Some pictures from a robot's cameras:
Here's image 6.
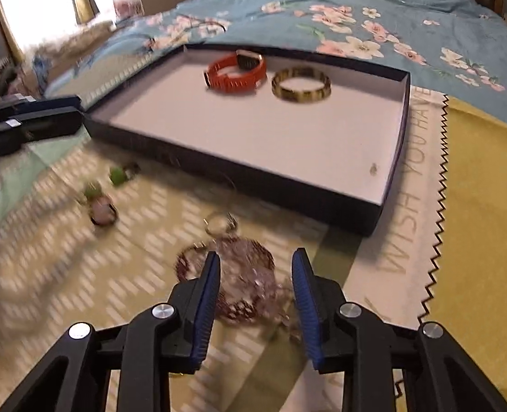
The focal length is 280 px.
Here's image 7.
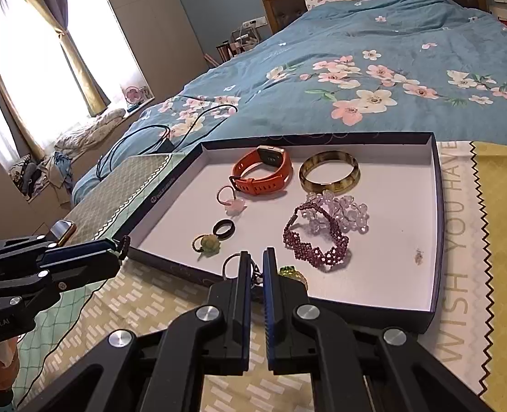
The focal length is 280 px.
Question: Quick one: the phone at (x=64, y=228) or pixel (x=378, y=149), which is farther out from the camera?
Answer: the phone at (x=64, y=228)

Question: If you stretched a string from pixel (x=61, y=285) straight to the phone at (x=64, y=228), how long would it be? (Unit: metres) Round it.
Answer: 0.33 m

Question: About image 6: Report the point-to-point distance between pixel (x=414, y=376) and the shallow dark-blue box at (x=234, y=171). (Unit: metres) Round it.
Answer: 0.15 m

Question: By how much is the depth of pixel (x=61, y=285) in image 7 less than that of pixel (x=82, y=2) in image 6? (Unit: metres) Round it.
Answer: 1.46 m

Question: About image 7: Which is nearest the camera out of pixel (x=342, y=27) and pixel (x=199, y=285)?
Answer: pixel (x=199, y=285)

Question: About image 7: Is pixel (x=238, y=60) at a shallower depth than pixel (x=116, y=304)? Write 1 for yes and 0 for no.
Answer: 0

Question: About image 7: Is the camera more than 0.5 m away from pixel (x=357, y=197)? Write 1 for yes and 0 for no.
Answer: 0

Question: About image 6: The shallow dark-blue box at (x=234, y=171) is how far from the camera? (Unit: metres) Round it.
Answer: 0.18 m

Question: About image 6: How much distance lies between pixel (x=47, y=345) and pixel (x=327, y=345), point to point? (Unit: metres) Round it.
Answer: 0.18 m

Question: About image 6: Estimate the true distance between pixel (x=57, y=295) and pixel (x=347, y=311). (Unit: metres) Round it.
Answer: 0.19 m

